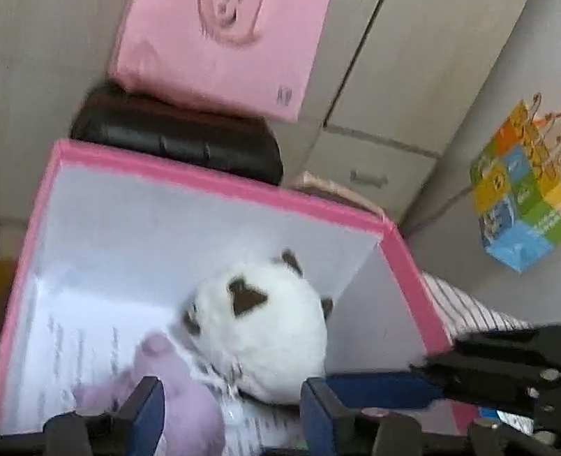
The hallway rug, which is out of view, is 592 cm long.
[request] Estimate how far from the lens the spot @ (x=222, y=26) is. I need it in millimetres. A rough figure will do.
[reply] 791mm.
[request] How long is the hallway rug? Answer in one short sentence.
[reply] The hallway rug is 592 cm long.
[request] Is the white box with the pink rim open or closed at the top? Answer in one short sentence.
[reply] The box is open at the top.
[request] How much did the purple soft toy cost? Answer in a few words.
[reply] Can't tell from the photo.
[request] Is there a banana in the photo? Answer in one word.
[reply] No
